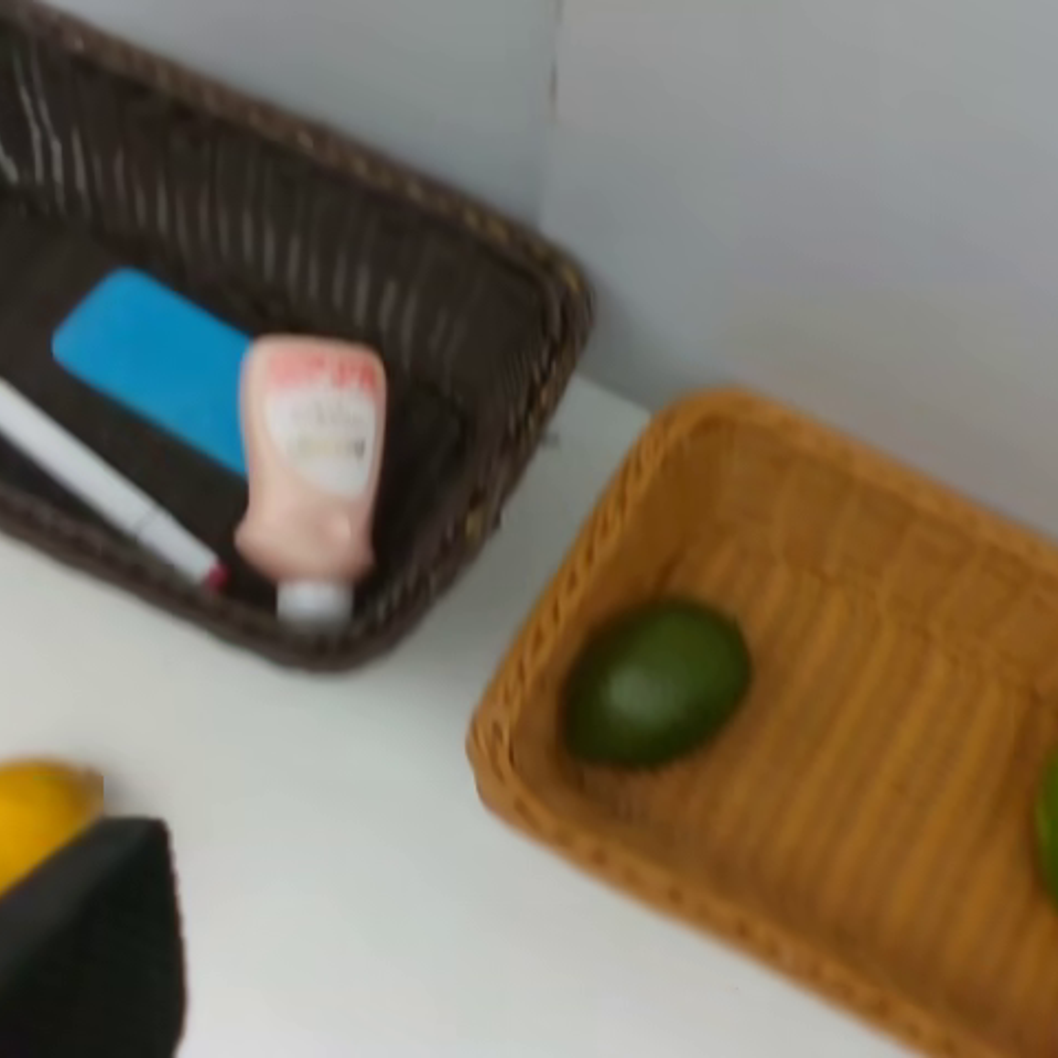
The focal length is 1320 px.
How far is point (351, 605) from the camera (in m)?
0.511
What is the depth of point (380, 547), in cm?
53.9
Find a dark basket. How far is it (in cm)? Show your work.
Position in the image: (292, 199)
Opposite edges: (60, 558), (274, 108)
Size in the image = √((274 − 60)² + (558 − 108)²) = 498 px
Real size ≈ 18.7 cm
Distance = focal length × real size / size in the image = 1320 × 18.7 / 498 = 49.6 cm
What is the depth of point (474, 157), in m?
0.526
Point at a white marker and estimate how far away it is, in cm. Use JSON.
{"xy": [80, 468], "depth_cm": 52.2}
